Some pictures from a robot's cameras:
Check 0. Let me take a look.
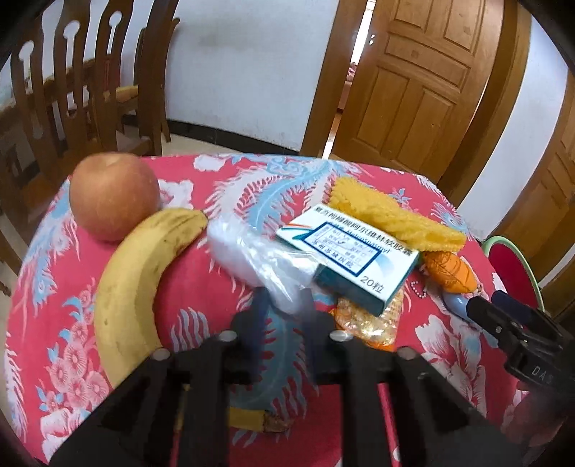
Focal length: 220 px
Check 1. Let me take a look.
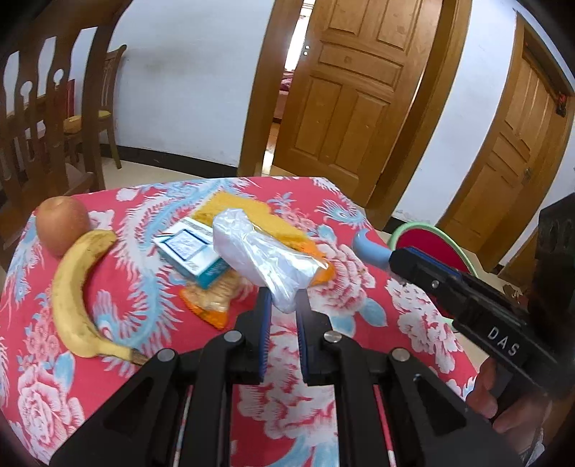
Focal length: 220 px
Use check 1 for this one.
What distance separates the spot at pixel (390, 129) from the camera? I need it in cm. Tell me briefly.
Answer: About 113.9 centimeters.
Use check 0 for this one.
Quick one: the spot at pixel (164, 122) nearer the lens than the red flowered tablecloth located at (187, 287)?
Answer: no
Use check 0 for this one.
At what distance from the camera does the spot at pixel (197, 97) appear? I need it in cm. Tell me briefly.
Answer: Close to 114.8 centimeters.
